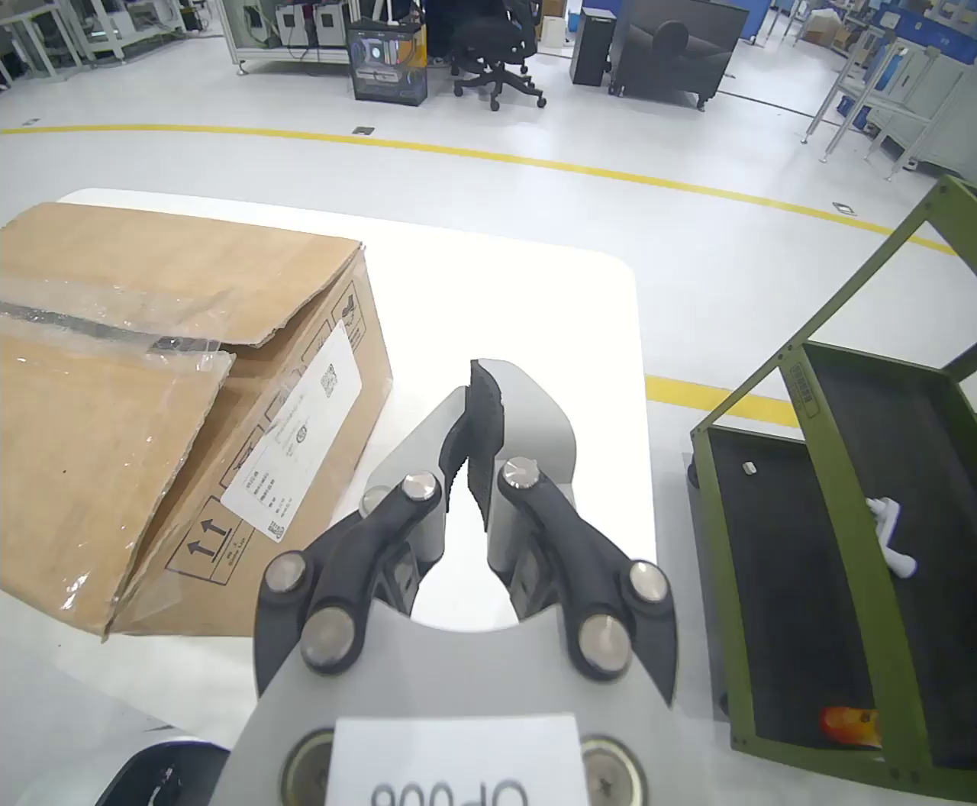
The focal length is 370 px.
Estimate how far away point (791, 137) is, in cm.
248.0
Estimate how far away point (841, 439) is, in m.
0.524
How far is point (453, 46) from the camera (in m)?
2.421
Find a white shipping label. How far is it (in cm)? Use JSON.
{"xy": [272, 479], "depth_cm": 21.7}
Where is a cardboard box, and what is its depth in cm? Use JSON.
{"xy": [157, 343], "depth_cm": 18.4}
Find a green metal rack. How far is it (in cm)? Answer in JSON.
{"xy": [819, 628], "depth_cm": 67.4}
